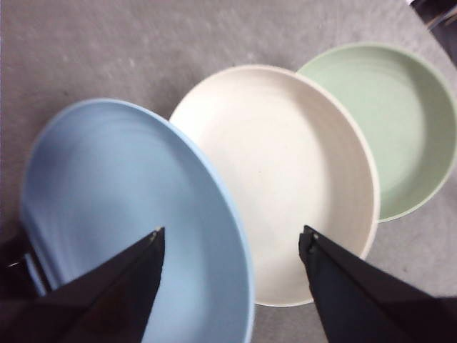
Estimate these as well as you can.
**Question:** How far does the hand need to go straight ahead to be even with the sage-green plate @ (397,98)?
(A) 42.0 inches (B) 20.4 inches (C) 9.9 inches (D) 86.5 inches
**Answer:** C

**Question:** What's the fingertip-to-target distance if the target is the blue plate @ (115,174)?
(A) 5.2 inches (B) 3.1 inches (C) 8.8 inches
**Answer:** A

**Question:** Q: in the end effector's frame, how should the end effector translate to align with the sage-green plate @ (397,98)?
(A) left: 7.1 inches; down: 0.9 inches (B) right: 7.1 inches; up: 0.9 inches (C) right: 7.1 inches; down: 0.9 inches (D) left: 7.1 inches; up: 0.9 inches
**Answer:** B

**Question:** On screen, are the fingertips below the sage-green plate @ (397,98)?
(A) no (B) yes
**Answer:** B

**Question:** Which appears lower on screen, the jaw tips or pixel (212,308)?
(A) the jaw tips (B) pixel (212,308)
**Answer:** B

